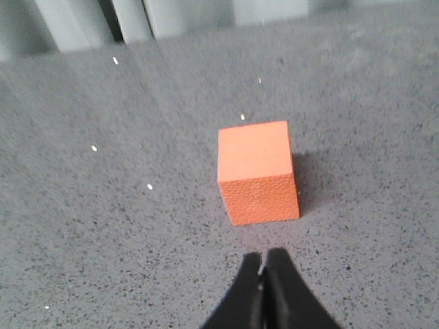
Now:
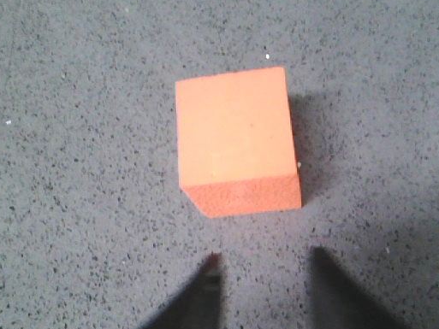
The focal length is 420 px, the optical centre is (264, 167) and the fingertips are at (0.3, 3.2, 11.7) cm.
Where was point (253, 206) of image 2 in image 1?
[265, 211]
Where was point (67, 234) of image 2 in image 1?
[132, 237]
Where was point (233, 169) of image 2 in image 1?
[252, 172]
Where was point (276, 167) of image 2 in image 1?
[280, 170]
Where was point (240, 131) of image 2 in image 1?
[257, 153]
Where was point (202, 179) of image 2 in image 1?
[232, 177]
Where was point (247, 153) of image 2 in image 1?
[261, 163]
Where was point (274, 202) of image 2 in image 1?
[279, 208]
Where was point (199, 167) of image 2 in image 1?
[231, 172]
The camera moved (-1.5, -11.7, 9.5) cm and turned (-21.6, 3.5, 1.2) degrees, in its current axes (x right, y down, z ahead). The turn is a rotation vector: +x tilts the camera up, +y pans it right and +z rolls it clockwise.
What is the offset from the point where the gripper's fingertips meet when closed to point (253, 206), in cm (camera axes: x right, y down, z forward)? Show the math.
Match in image 1: (265, 211)
Lens distortion: small
With the camera's turn undone = (265, 211) rotated by (21.6, -3.5, -1.2) degrees = (238, 50)
Parallax in y = 50 - 206 = -156 px
Pixels from centre = 50 - 167 = -117 px
Depth = (focal length * move down - pixels from centre * move ahead) / parallax = (420 * (-11.7) - (-117) * 9.5) / (-156) = (-4914 - (-1111.5)) / (-156) = -3802.5 / (-156) = 24.4 cm
Right of the camera = (x - centre x) * depth / focal length = (253 - 264) * 24.4 / 420 = -0.6 cm
Down from the camera = (y - centre y) * depth / focal length = (206 - 167) * 24.4 / 420 = 2.3 cm
From the fingertips = (right, down, depth) - fingertips = (-0.6, 2.3, 24.4) - (0.3, 3.2, 11.7) = (-0.9, -0.9, 12.7) cm
Between the fingers? no
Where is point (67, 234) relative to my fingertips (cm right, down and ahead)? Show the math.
Match in image 1: (132, 237)
Lens distortion: small
With the camera's turn undone = (132, 237) rotated by (21.6, -3.5, -1.2) degrees = (102, 80)
Parallax in y = 80 - 234 = -154 px
Pixels from centre = 80 - 167 = -87 px
Depth = (focal length * move down - pixels from centre * move ahead) / parallax = (420 * (-11.7) - (-87) * 9.5) / (-154) = (-4914 - (-826.5)) / (-154) = -4087.5 / (-154) = 26.5 cm
Right of the camera = (x - centre x) * depth / focal length = (67 - 264) * 26.5 / 420 = -12.4 cm
Down from the camera = (y - centre y) * depth / focal length = (234 - 167) * 26.5 / 420 = 4.2 cm
From the fingertips = (right, down, depth) - fingertips = (-12.4, 4.2, 26.5) - (0.3, 3.2, 11.7) = (-12.7, 1.0, 14.8) cm
Between the fingers? no
